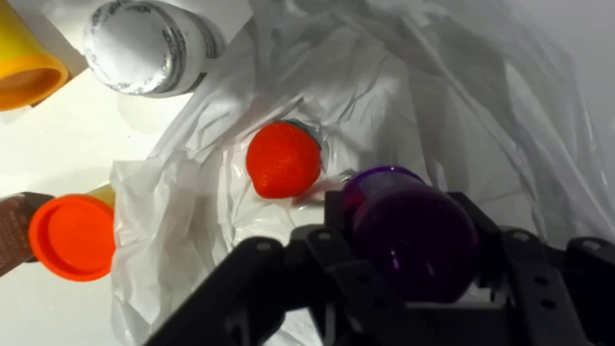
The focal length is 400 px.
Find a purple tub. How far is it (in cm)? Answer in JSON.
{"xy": [411, 246], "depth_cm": 12.9}
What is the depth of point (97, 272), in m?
0.23
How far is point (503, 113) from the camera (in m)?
0.24
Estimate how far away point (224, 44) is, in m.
0.24
